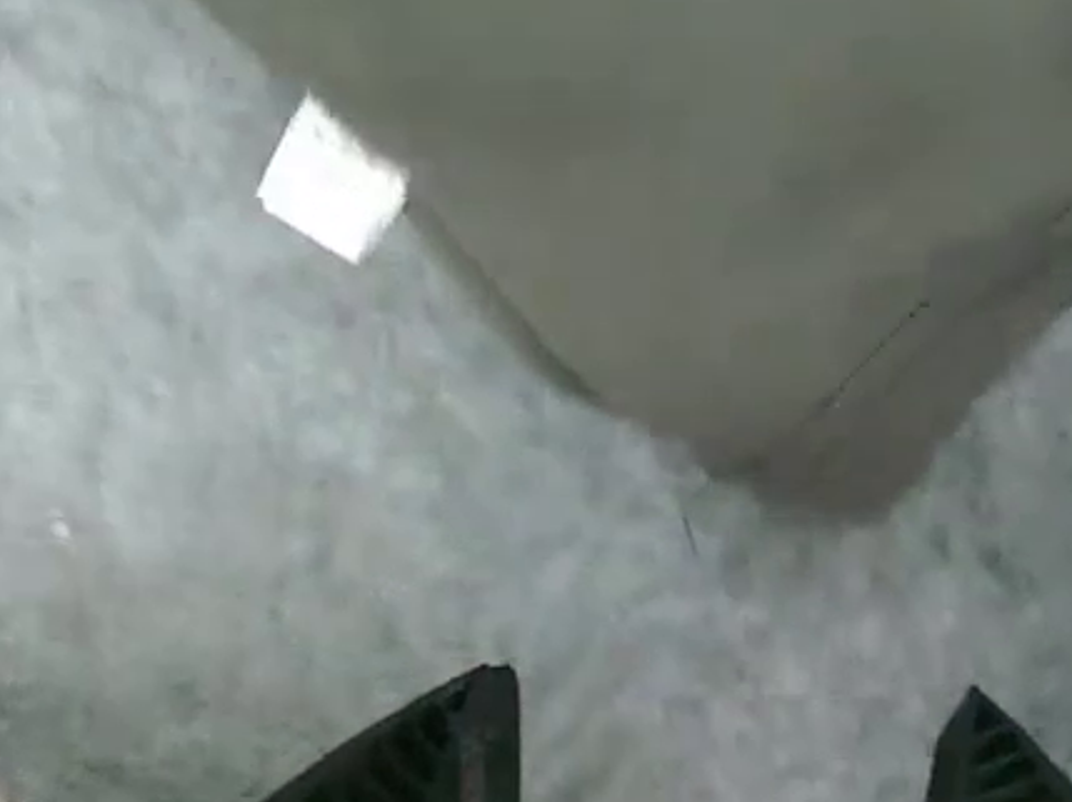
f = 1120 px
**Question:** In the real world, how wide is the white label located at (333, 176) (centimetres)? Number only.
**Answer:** 1.7

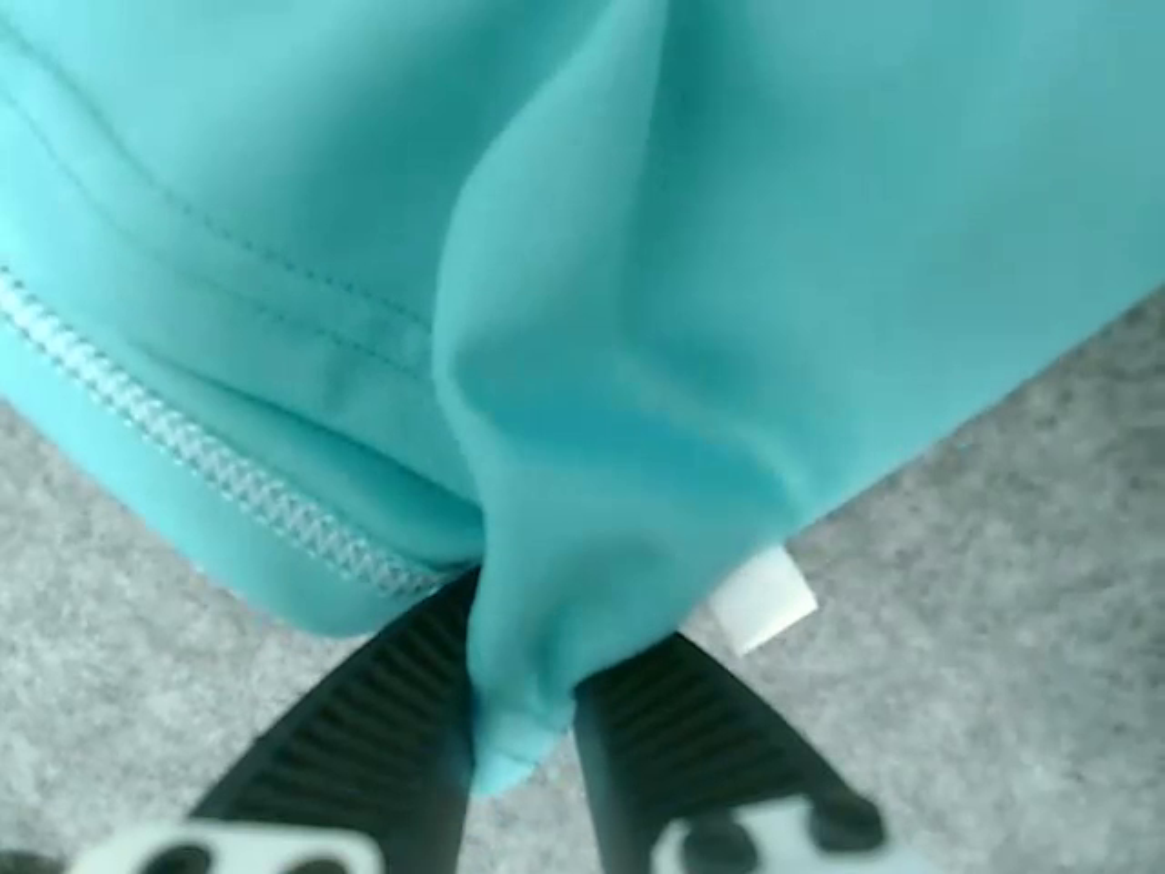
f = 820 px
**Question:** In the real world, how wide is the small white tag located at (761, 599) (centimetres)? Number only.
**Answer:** 1.5

